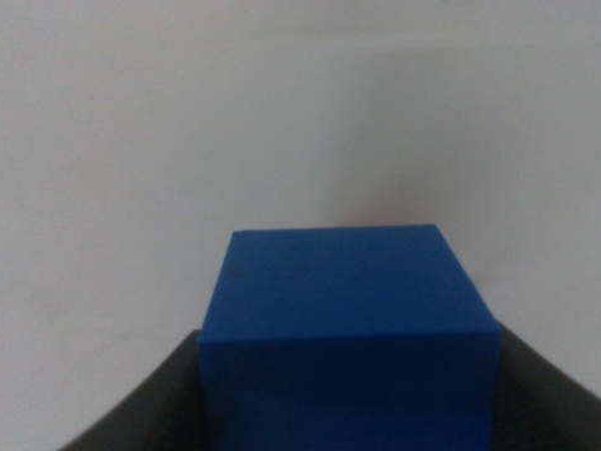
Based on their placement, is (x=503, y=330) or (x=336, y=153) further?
(x=336, y=153)

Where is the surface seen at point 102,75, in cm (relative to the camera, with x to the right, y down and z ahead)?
(-9.6, -7.3, 28.6)

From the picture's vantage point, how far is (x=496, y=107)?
11.09 inches

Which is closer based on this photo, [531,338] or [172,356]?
[172,356]

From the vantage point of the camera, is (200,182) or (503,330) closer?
(503,330)

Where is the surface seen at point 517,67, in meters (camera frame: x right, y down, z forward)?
(0.110, -0.080, 0.281)

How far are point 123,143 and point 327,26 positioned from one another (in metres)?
0.12

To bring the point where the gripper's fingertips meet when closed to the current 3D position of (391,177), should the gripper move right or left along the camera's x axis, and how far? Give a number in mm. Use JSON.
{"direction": "right", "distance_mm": 34}

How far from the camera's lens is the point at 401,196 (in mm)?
285

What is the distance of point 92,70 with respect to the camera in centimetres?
28.6

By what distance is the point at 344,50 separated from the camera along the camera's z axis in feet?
0.93

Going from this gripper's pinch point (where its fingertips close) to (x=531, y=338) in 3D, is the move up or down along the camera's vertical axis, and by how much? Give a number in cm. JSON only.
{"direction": "down", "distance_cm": 3.0}

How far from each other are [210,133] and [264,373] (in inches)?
7.79

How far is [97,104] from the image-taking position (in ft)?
0.94

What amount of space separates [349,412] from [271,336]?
0.067 feet

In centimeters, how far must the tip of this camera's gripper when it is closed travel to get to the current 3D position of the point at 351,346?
1.4

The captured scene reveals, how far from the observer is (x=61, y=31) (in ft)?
0.94

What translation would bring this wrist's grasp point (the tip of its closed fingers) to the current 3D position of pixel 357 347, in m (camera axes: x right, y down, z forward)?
(-0.001, -0.006, -0.012)

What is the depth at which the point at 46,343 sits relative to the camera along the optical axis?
0.961 feet

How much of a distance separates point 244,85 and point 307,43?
3.8cm

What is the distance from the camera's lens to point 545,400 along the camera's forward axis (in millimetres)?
82

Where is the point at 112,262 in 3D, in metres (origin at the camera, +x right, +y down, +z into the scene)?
(-0.093, 0.018, 0.290)

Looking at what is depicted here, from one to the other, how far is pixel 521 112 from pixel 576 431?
23.7 cm

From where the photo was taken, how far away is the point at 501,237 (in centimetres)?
28.5

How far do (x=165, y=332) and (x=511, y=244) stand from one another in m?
0.18
